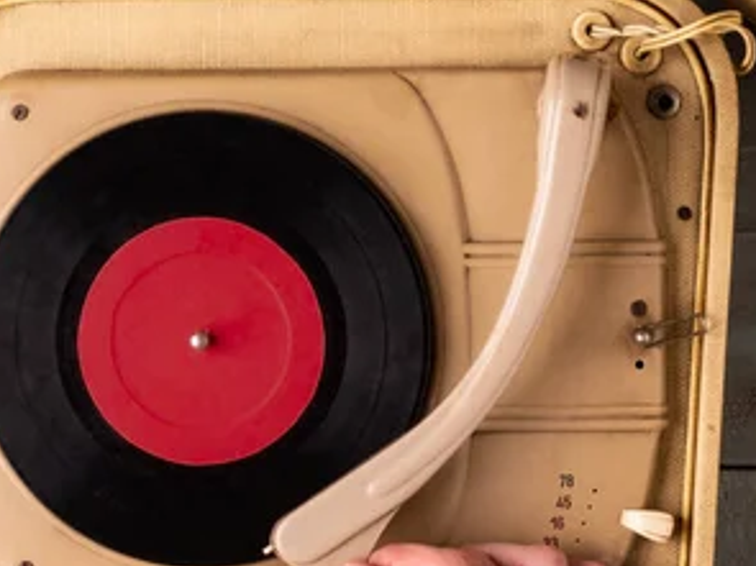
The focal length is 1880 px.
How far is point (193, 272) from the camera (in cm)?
70.8
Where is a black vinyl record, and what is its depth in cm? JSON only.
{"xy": [137, 206], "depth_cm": 70.8}
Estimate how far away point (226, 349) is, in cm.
70.9
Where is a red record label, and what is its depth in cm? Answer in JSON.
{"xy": [201, 341], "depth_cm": 70.1}
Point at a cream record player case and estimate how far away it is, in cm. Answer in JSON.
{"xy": [516, 469], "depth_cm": 73.1}
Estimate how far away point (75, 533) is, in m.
0.722
